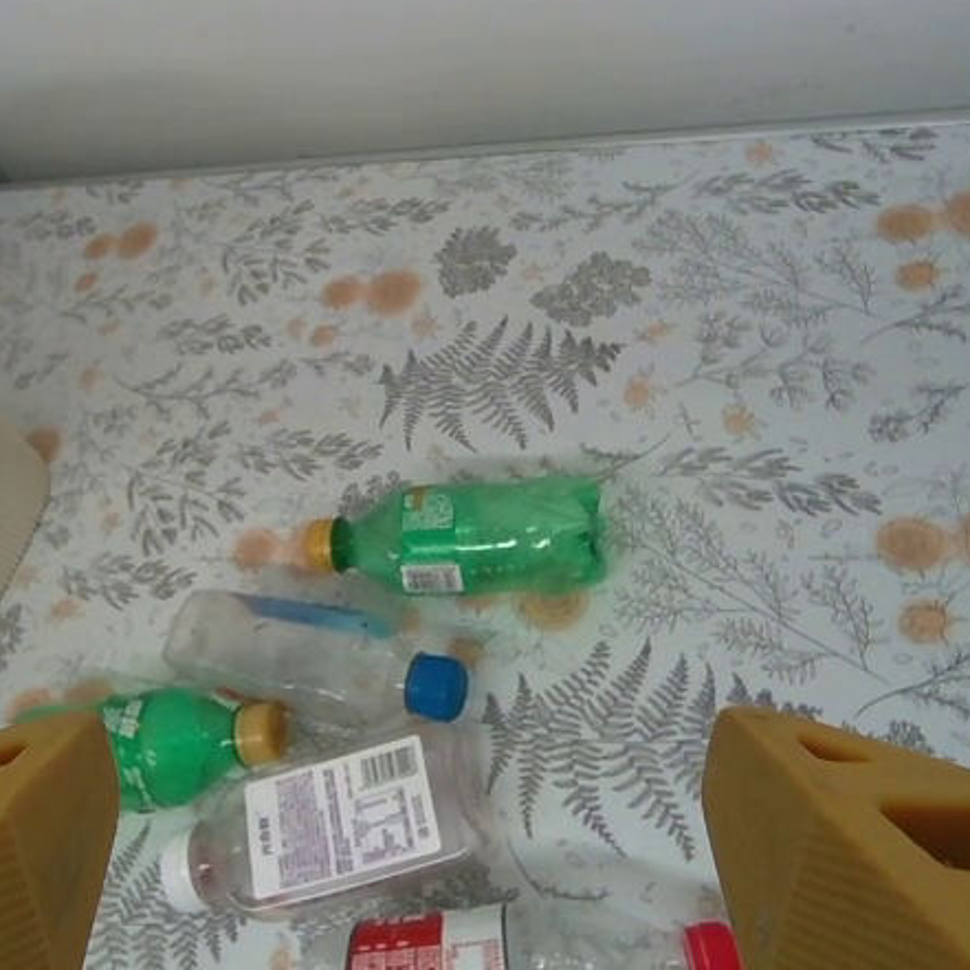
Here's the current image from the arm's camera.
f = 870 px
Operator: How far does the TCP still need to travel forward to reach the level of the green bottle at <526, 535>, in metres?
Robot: 0.292
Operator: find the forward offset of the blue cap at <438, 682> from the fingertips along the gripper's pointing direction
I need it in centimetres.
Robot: 25.2
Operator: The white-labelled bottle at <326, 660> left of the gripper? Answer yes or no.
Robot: Yes.
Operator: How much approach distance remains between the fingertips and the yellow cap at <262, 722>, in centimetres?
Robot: 25.8
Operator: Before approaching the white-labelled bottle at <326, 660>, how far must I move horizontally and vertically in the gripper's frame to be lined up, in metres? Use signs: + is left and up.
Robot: 0.040, -0.220
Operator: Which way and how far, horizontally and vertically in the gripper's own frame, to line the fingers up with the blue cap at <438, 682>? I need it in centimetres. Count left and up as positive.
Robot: -1.6, -21.6
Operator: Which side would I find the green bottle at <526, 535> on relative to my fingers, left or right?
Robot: right
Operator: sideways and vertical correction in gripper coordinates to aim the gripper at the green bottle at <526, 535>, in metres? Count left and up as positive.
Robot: -0.059, -0.158
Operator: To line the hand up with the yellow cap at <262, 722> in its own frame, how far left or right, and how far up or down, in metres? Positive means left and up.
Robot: 0.072, -0.248
